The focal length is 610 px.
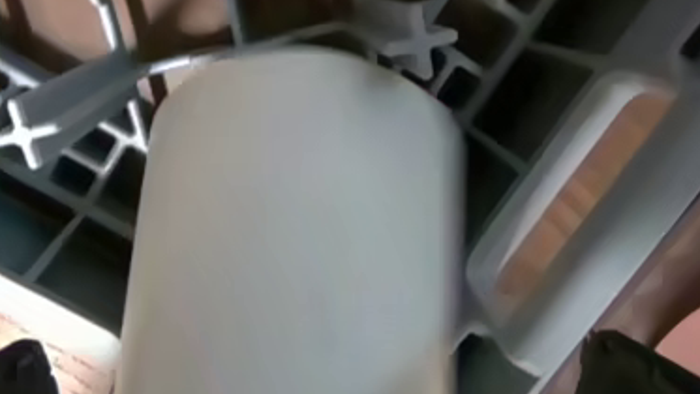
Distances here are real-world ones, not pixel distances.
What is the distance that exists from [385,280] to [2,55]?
139mm

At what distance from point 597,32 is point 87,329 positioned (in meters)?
0.153

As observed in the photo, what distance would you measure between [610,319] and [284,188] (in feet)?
0.584

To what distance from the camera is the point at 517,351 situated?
0.127 meters

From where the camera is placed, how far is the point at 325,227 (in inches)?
4.23

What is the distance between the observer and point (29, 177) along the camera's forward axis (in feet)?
0.588

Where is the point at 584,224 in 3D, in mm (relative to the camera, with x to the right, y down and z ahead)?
(46, 5, 125)

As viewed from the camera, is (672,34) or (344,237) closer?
(344,237)

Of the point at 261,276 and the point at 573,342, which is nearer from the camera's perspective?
the point at 261,276

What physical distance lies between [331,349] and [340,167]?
0.104 feet

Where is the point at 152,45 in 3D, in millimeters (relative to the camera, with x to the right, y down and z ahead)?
(-61, -47, 183)

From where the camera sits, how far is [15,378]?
0.288 ft

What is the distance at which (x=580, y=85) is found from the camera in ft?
0.514

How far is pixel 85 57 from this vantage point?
0.596 feet

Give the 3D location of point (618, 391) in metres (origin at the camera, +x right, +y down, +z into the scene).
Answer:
(0.035, 0.025, 0.085)

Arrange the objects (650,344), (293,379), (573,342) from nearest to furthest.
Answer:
(293,379)
(573,342)
(650,344)

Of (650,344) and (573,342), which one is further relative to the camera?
(650,344)

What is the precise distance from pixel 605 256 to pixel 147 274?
3.40 inches

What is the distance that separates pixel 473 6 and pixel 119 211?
12.9 cm

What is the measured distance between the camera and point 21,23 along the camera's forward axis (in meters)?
0.177

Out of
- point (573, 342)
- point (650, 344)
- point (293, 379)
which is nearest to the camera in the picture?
point (293, 379)

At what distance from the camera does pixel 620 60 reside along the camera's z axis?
0.476 ft

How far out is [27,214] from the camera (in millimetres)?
174
